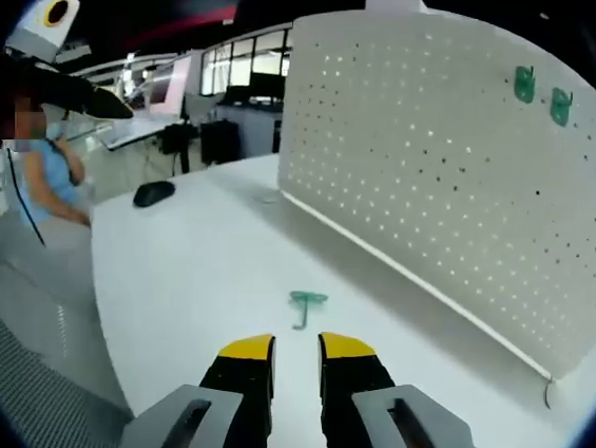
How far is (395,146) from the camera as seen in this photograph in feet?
0.863

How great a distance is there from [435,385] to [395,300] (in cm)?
12.9

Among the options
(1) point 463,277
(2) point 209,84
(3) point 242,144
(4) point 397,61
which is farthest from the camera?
(2) point 209,84

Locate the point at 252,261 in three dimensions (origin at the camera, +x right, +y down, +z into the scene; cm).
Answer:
(-6.2, 5.1, 30.0)

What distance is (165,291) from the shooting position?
0.232m

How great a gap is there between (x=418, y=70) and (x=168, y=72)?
82.2 cm

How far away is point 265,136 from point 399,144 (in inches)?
84.08

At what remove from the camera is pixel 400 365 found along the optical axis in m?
0.188

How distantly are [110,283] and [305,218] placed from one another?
13.47 inches

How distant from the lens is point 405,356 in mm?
196

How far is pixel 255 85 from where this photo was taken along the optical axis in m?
2.398

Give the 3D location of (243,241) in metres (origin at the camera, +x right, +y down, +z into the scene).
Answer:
(-0.083, 0.026, 0.332)

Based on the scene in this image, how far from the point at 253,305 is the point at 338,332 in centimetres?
10.0

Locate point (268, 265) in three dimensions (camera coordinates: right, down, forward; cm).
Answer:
(-4.0, 5.6, 29.8)

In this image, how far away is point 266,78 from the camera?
240.8cm

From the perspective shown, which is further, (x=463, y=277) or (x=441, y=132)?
(x=463, y=277)

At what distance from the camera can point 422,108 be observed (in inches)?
8.49

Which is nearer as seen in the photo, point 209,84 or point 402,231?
point 402,231

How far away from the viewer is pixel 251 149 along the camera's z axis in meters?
2.356

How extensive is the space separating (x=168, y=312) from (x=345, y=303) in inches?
8.33

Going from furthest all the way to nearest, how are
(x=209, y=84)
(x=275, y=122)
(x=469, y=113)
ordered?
(x=209, y=84) → (x=275, y=122) → (x=469, y=113)

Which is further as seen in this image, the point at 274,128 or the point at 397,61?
the point at 274,128

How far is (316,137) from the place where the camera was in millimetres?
353
